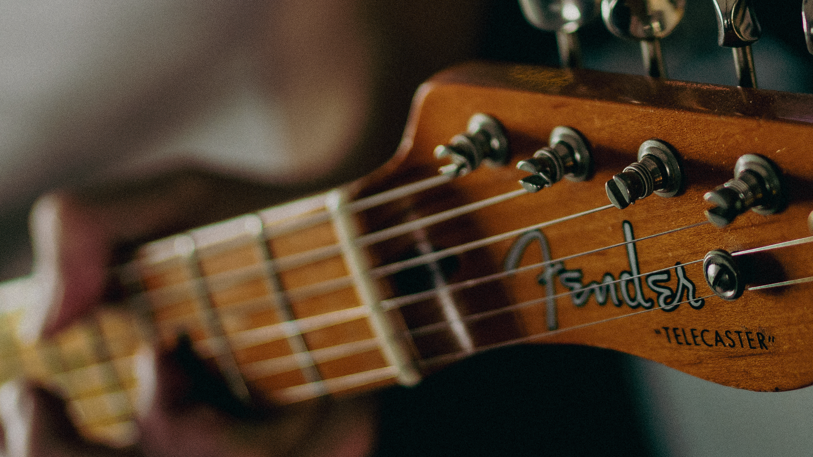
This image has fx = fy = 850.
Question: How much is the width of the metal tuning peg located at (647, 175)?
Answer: about 10 millimetres

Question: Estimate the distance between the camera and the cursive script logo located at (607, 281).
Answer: about 175 millimetres

